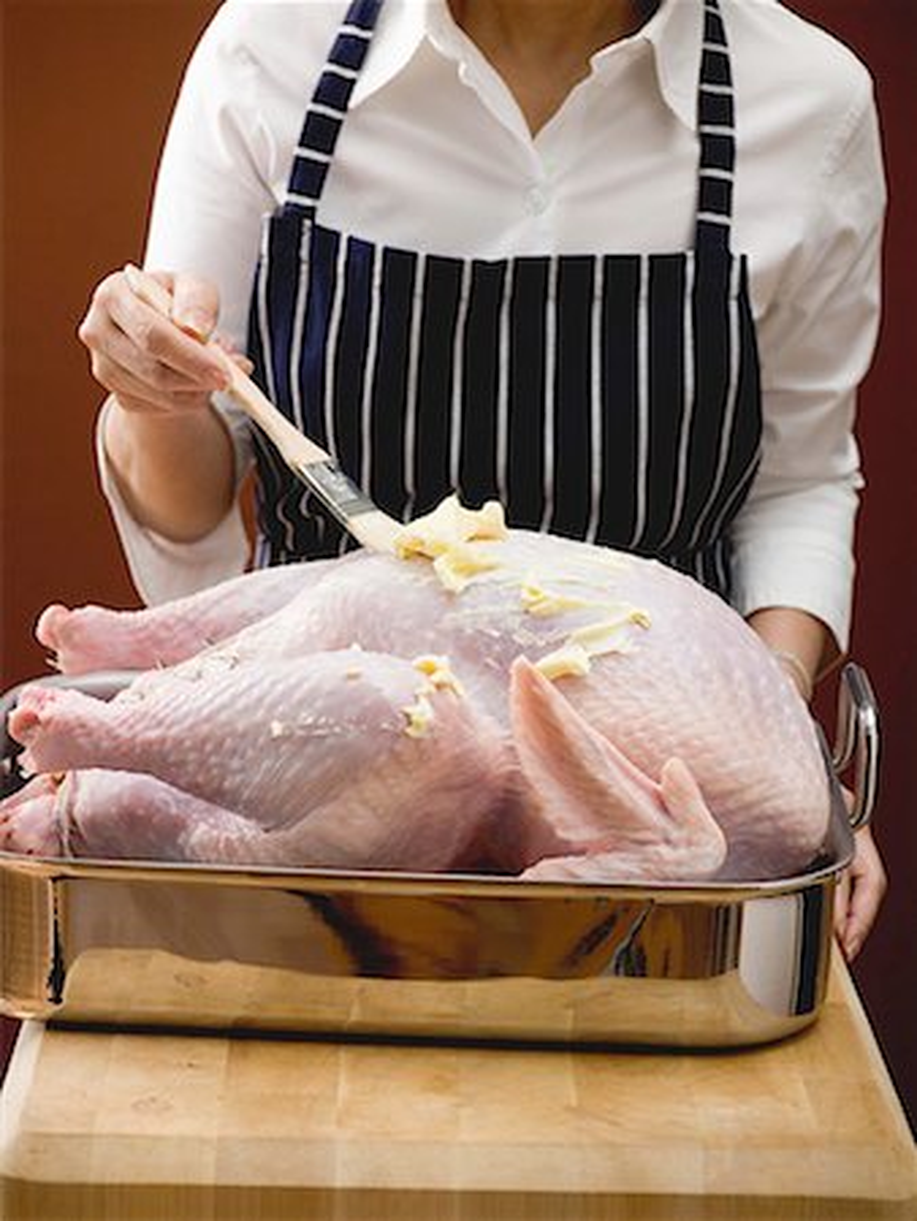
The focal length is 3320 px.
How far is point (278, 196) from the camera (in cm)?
287.9
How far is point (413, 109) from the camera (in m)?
2.87
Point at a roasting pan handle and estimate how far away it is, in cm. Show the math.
Location: (858, 742)
Endpoints: (853, 663), (864, 826)
Size in pixels = sqrt((864 - 853)^2 + (826 - 663)^2) = 163 px
Real size: about 11.5 cm
Distance = focal length * real size / size in pixels = 3320 * 11.5 / 163 = 234.2 cm
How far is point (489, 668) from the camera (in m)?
2.25
